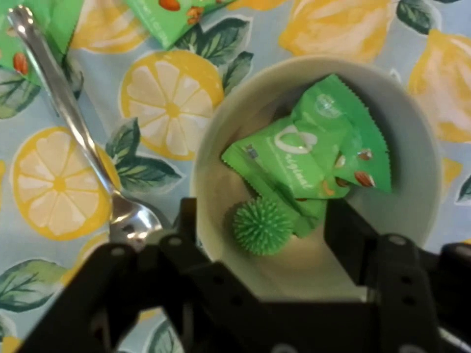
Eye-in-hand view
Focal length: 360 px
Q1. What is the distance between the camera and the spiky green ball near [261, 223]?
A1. around 9.6in

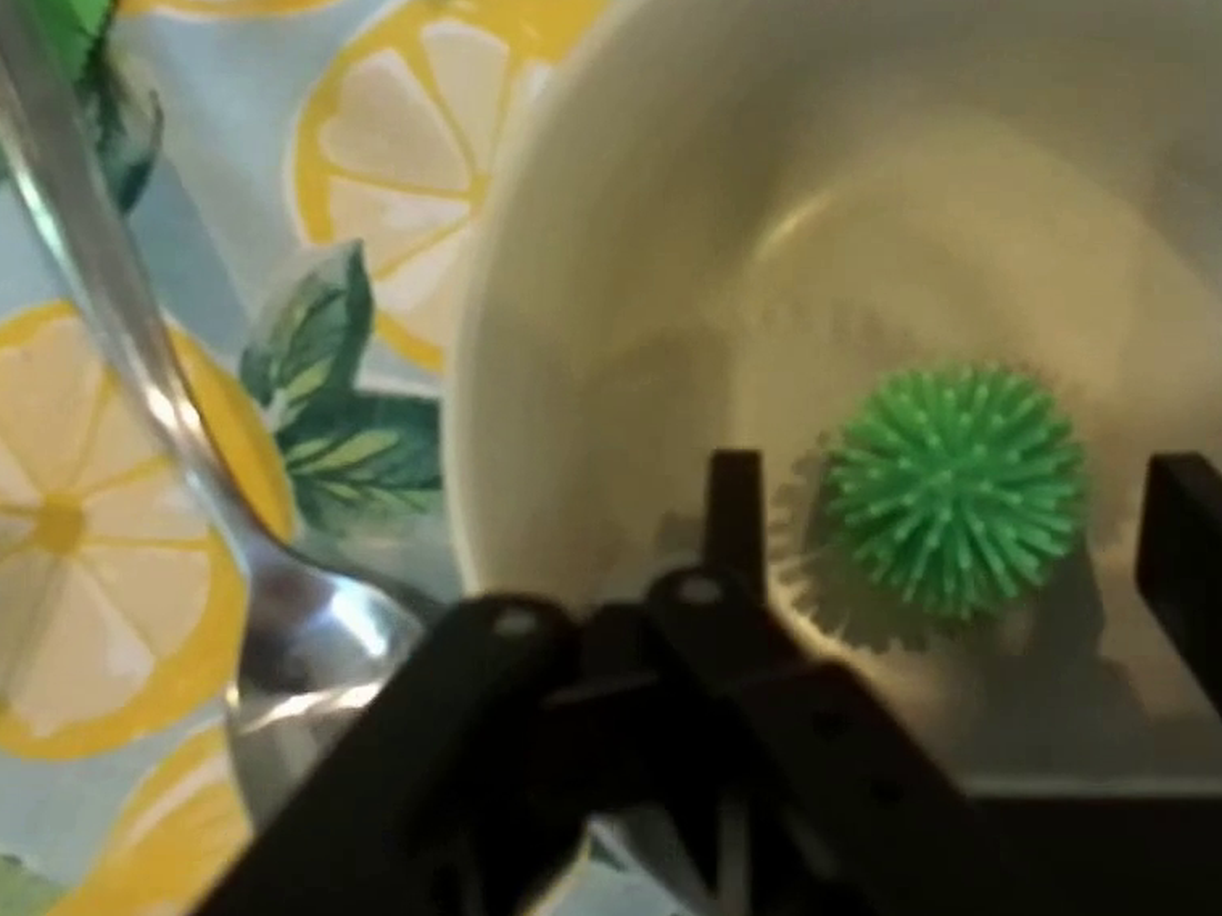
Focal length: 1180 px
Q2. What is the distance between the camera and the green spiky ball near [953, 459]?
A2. around 6.9in

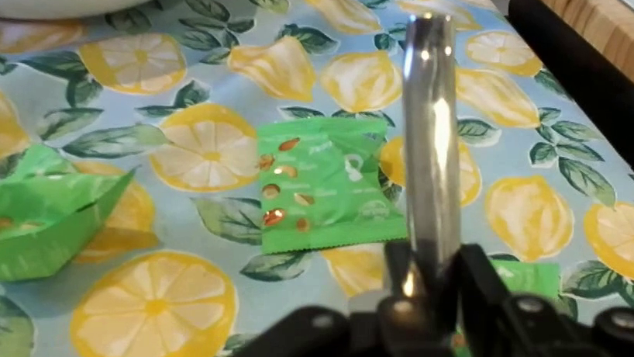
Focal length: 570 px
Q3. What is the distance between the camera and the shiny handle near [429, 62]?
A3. around 6.3in

